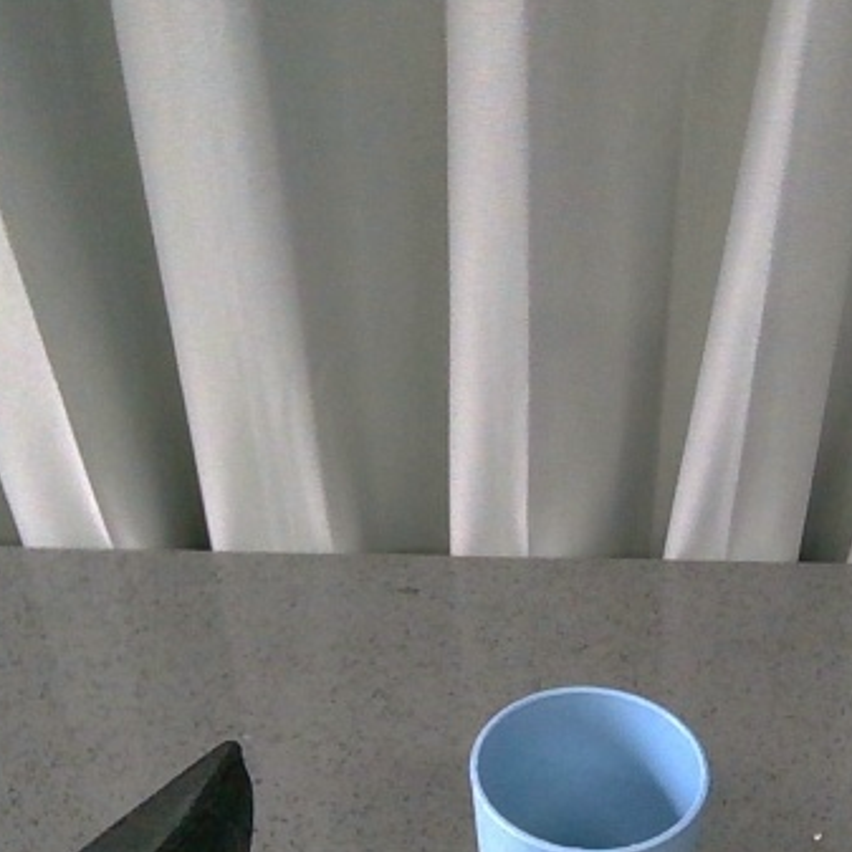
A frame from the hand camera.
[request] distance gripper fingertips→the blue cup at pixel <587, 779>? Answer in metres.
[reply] Roughly 0.292 metres.
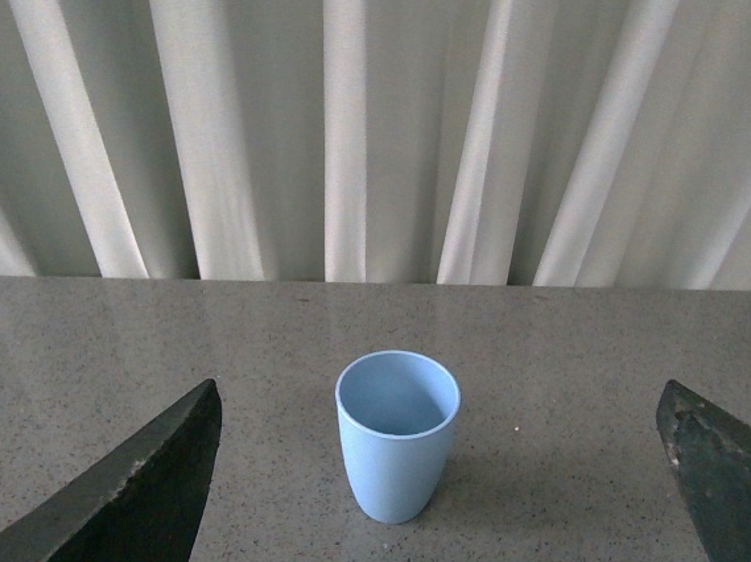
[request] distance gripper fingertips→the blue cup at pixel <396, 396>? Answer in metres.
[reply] Roughly 0.291 metres.
